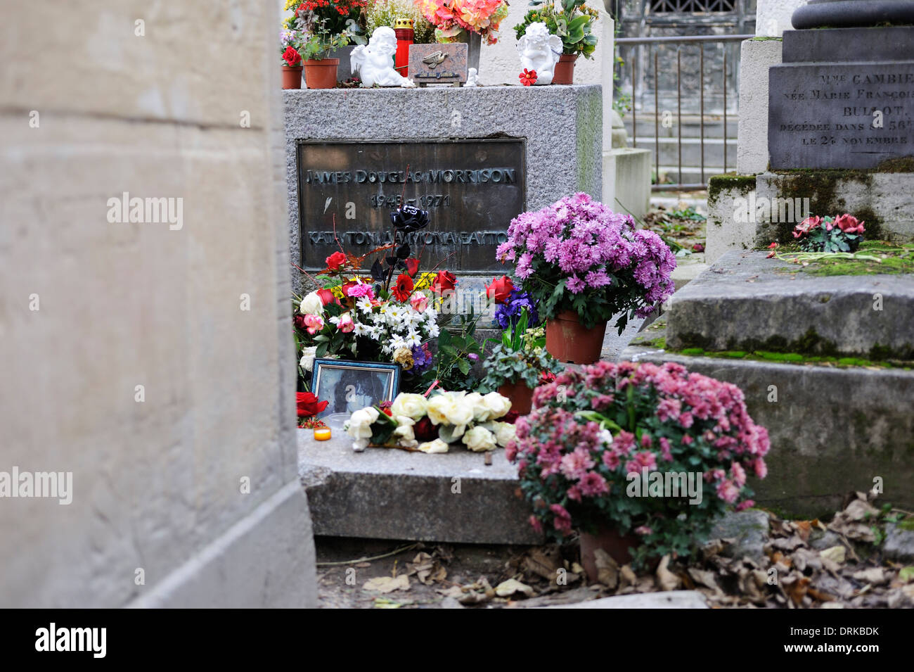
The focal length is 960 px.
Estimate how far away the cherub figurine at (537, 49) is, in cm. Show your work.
Edges: (540, 22), (540, 85)
Physical size ≈ 34.4 cm
Size in pixels = 85 − 22 = 63 px
Depth = focal length × physical size / size in pixels = 960 × 34.4 / 63 = 524.2 cm
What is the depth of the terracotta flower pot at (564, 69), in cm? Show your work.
Edges: (567, 54), (562, 85)
Physical size ≈ 17.6 cm
Size in pixels = √((567 − 562)² + (85 − 54)²) = 31 px
Depth = focal length × physical size / size in pixels = 960 × 17.6 / 31 = 545.0 cm
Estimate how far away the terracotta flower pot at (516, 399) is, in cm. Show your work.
Edges: (497, 389), (533, 389)
Physical size ≈ 15.7 cm
Size in pixels = 533 − 497 = 36 px
Depth = focal length × physical size / size in pixels = 960 × 15.7 / 36 = 418.7 cm
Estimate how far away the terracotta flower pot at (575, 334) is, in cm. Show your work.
Edges: (545, 336), (604, 336)
Physical size ≈ 27.4 cm
Size in pixels = 604 − 545 = 59 px
Depth = focal length × physical size / size in pixels = 960 × 27.4 / 59 = 445.8 cm
